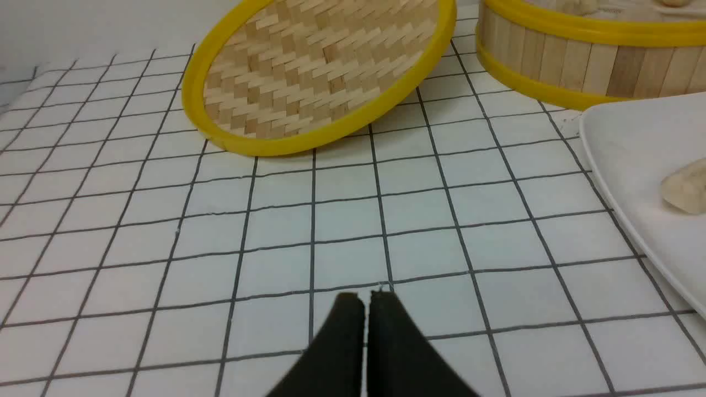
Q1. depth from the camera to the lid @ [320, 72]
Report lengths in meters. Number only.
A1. 0.460

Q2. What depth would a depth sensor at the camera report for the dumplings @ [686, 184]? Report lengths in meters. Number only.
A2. 0.295

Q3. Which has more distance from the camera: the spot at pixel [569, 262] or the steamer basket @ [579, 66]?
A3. steamer basket @ [579, 66]

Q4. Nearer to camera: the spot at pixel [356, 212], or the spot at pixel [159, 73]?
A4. spot at pixel [356, 212]

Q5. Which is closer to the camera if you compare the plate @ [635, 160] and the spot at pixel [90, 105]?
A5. plate @ [635, 160]

